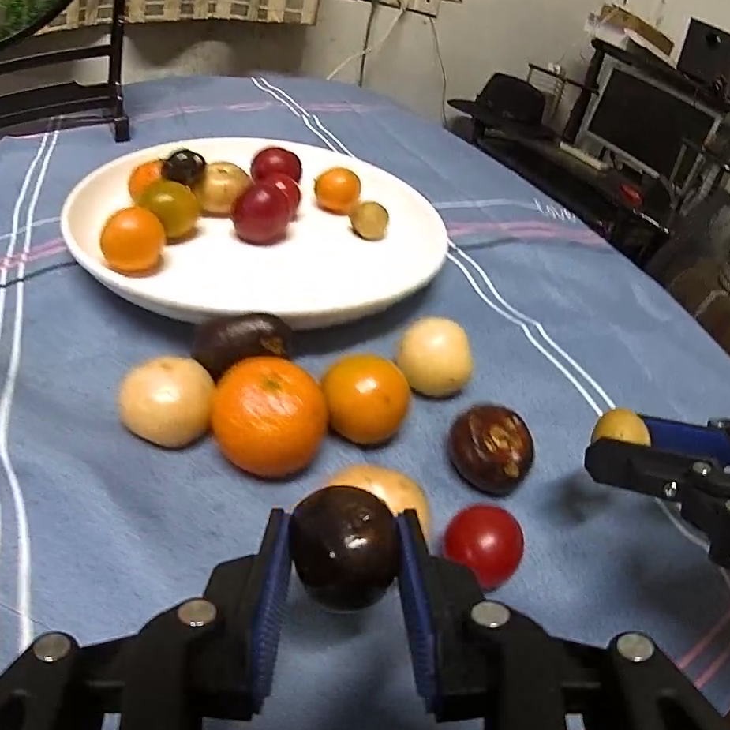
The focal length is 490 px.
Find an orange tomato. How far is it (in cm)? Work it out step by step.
Position in the image: (365, 387)
Endpoints: (358, 354), (378, 443)
Span in pixels = √((378 − 358)² + (443 − 354)²) = 91 px
Actual span ≈ 3.9 cm
Depth = focal length × actual span / span in pixels = 490 × 3.9 / 91 = 21.0 cm
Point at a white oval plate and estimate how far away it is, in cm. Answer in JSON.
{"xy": [321, 276], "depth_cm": 29.4}
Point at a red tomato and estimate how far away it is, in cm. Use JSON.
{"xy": [483, 537], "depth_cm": 16.4}
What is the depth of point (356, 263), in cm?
31.2
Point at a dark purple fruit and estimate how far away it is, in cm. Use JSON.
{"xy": [342, 533], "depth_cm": 10.4}
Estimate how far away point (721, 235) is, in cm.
105.0
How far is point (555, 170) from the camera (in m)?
1.046
